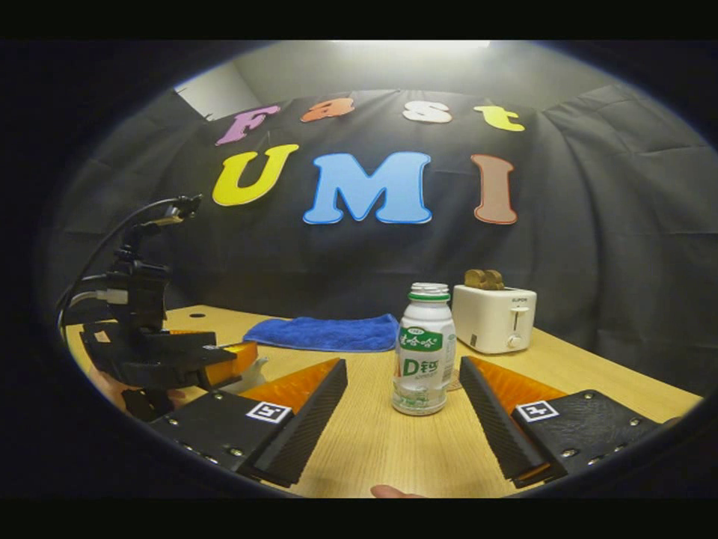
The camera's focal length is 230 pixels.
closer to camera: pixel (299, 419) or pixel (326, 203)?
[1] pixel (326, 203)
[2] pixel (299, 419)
[2]
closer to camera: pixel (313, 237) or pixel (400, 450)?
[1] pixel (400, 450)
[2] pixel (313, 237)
[1]
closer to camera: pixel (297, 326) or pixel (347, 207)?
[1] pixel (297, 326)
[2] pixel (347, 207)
[1]
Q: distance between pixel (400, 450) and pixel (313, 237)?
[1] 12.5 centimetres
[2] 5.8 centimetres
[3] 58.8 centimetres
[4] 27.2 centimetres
[3]
